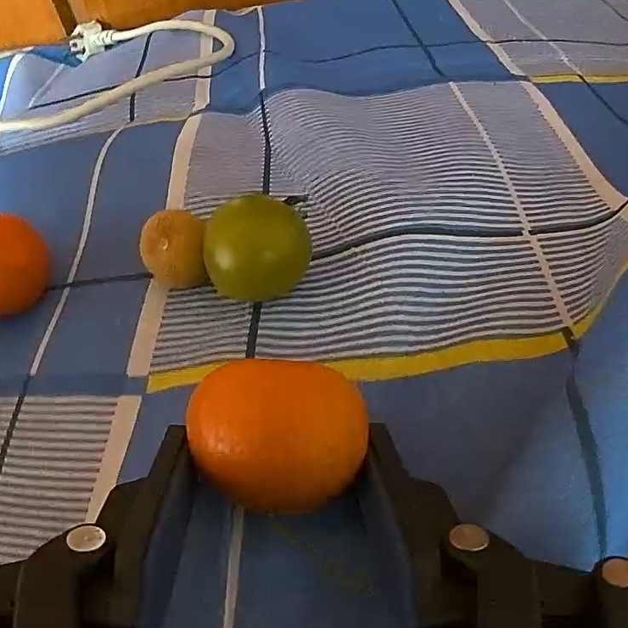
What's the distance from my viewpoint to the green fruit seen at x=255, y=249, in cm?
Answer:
15.2 cm
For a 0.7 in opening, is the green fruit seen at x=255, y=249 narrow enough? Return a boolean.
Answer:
false
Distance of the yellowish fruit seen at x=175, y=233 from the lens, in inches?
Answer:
6.6 in
